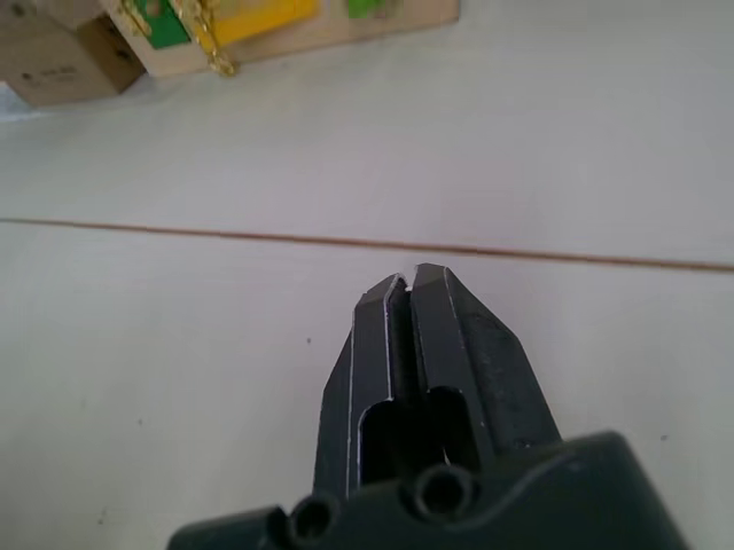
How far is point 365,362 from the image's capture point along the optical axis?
0.225 ft

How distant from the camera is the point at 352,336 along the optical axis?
0.075 meters

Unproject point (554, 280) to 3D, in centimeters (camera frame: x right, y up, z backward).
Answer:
(5.5, -0.2, -13.1)

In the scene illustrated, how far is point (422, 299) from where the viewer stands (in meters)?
0.077

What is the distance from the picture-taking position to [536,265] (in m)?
0.128

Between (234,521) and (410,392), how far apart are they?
0.091 feet

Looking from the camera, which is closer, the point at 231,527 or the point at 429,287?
the point at 231,527

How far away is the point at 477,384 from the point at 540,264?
0.263 ft

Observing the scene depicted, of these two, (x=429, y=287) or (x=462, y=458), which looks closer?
(x=462, y=458)

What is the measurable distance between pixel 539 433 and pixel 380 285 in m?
0.045

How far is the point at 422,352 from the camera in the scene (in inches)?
2.57

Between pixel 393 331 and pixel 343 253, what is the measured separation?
0.287 ft

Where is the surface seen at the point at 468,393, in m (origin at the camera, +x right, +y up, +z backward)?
(0.013, -0.015, -0.057)

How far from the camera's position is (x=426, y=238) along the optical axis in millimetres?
152

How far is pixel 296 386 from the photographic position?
12.2cm

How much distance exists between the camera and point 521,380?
0.201 feet

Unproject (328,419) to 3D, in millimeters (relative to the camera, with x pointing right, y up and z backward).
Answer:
(-6, -21, -64)

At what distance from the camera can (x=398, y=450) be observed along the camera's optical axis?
0.062 m

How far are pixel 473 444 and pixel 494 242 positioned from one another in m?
0.088

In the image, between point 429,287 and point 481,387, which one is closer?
point 481,387
